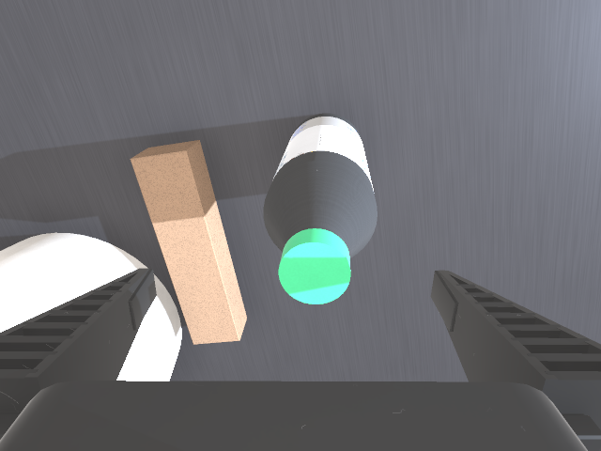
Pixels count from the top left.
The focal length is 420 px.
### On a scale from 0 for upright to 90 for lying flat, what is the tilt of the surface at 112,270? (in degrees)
6

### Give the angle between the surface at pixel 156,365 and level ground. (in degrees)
84

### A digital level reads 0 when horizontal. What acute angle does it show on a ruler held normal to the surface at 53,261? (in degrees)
6

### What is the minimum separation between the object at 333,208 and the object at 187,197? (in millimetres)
74

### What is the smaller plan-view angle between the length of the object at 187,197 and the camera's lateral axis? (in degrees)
81

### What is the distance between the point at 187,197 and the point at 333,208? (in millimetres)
183

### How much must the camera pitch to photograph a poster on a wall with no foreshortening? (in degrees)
65

